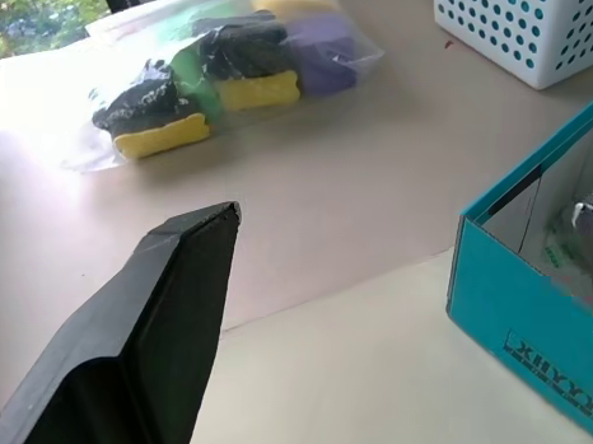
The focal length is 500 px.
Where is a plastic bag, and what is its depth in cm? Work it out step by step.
Position in the image: (222, 48)
Edge pixels: (89, 97), (349, 19)
Size in the image = √((349 - 89)² + (97 - 19)²) = 271 px
Actual size ≈ 22.5 cm
Depth = focal length · actual size / size in the image = 500 · 22.5 / 271 = 41.5 cm
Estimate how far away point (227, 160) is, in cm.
39.9
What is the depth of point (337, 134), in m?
0.42
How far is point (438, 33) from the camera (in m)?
0.51
